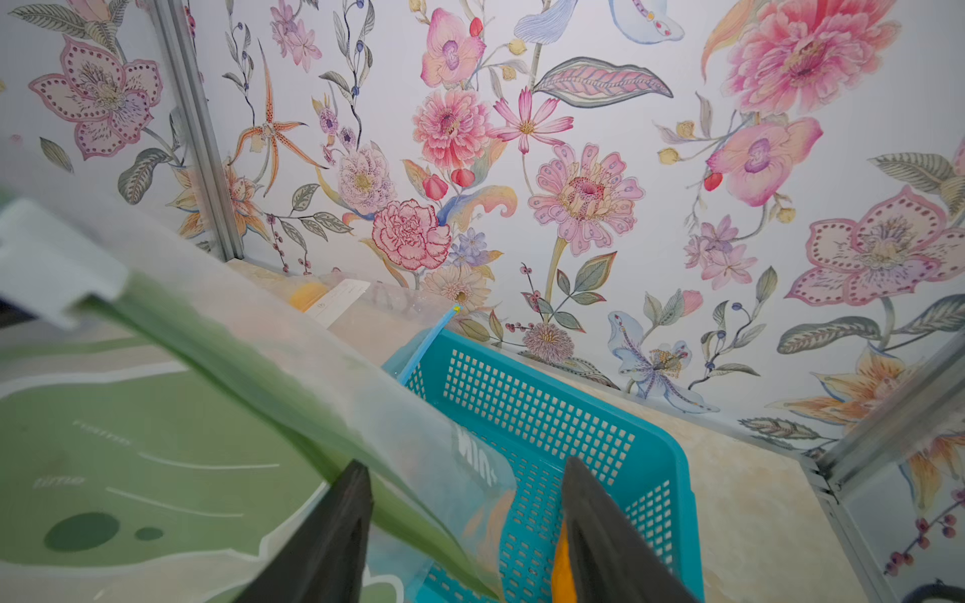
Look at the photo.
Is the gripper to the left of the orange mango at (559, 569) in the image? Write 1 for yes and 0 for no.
1

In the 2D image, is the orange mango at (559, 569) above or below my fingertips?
below

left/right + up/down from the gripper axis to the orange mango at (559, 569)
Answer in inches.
right 3.2 inches, then down 10.9 inches

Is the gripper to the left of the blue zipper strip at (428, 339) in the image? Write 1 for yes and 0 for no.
0

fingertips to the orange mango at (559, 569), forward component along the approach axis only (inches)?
about 4.4 inches

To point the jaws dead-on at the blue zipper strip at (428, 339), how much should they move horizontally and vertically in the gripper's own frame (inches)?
left 2.4 inches, then down 6.8 inches

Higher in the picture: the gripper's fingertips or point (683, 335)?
point (683, 335)

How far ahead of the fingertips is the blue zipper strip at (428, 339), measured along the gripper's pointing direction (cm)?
about 31.6 centimeters

